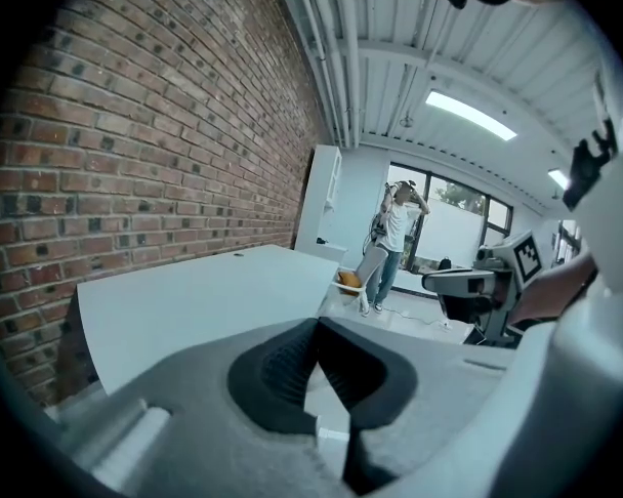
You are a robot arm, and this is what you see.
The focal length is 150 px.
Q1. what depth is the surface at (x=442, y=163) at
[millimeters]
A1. Around 2228 millimeters.

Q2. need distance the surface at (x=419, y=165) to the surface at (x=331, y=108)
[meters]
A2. That's roughly 2.161 meters.

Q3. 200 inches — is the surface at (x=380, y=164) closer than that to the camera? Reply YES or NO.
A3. YES.

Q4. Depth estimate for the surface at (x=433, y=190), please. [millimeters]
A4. Depth: 2621 millimeters.

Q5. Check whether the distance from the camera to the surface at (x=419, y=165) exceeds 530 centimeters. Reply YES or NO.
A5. NO.

